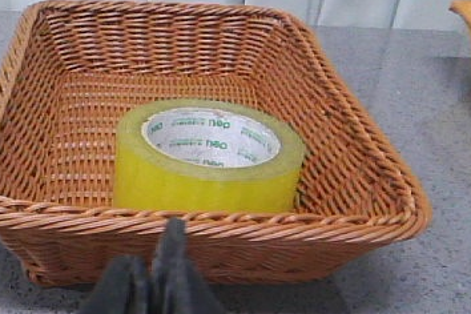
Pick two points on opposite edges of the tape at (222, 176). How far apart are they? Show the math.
Physical size: about 10.4 cm
Opposite edges: (116, 152), (302, 158)
Size in the image = sqrt((302 - 116)^2 + (158 - 152)^2) = 186 px
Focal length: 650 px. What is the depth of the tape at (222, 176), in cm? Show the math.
Distance = focal length * physical size / size in the image = 650 * 10.4 / 186 = 36.3 cm
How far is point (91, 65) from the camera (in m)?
0.594
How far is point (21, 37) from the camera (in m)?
0.505
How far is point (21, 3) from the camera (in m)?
0.770
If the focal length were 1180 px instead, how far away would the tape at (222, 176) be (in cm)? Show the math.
Distance = focal length * physical size / size in the image = 1180 * 10.4 / 186 = 66.0 cm
